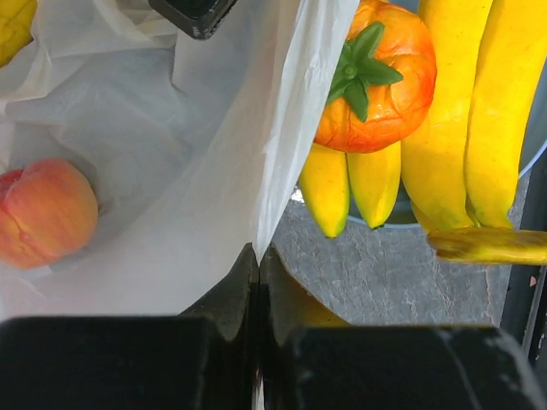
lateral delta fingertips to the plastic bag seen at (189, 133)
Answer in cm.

5.0 cm to the left

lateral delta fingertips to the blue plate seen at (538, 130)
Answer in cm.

18.0 cm to the right

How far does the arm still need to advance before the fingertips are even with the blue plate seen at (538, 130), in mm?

109 mm

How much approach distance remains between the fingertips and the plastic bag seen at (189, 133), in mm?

120 mm

